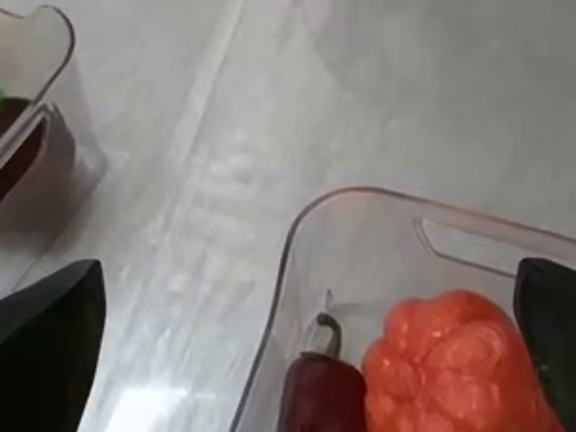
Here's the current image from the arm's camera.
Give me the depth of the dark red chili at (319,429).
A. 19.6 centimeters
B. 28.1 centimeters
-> B. 28.1 centimeters
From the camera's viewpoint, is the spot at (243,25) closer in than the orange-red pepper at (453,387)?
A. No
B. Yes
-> A. No
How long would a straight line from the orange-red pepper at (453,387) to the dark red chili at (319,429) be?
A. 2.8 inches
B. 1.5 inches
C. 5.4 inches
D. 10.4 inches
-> A. 2.8 inches
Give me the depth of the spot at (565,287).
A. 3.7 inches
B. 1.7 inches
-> A. 3.7 inches
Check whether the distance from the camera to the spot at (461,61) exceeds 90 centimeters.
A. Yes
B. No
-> B. No
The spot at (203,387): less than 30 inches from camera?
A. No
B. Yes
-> B. Yes
